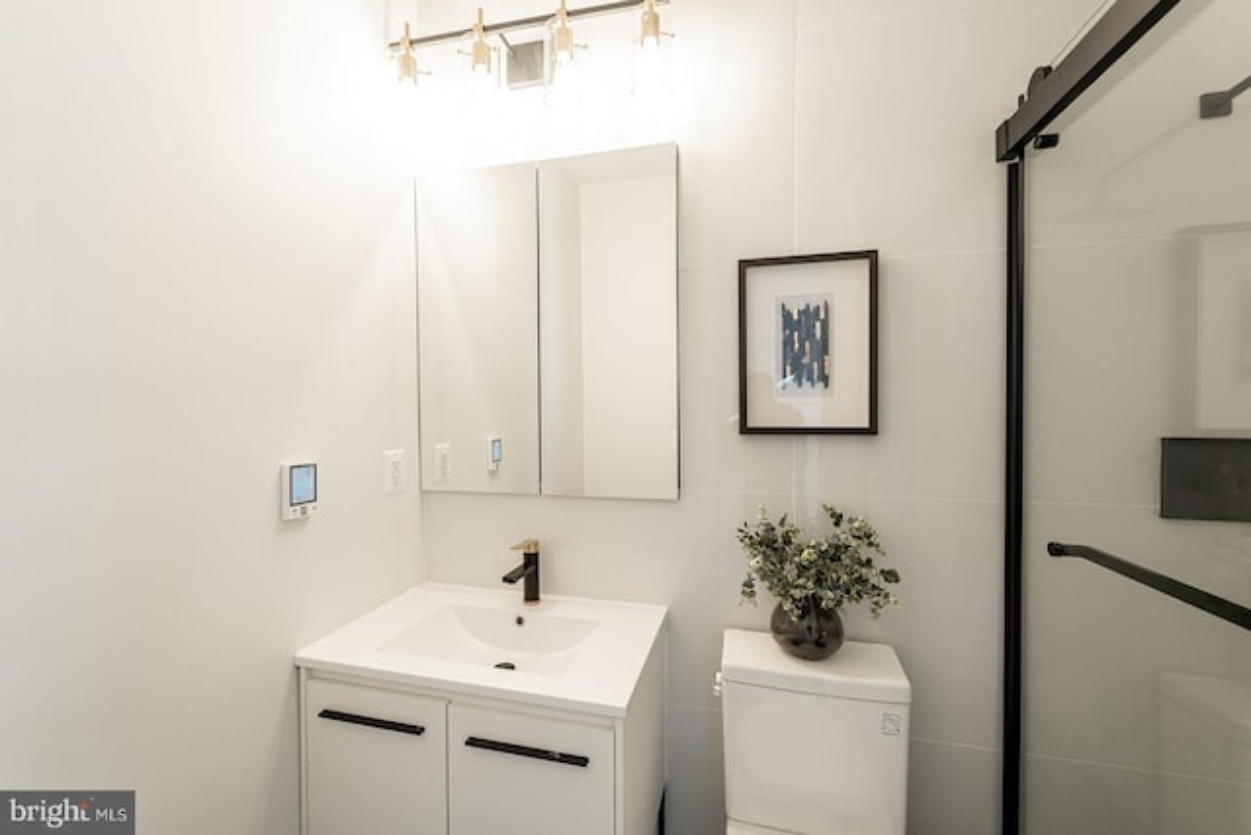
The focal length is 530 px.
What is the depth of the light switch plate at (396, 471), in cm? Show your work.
Endpoints: (394, 449), (395, 494)
True size ≈ 12.9 cm
Size in the image = √((395 − 394)² + (494 − 449)²) = 45 px
Depth = focal length × true size ÷ size in the image = 530 × 12.9 ÷ 45 = 151.9 cm
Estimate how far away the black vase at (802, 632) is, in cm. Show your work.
Endpoints: (769, 630), (844, 630)
True size ≈ 16.4 cm
Size in the image = 844 − 769 = 75 px
Depth = focal length × true size ÷ size in the image = 530 × 16.4 ÷ 75 = 115.9 cm
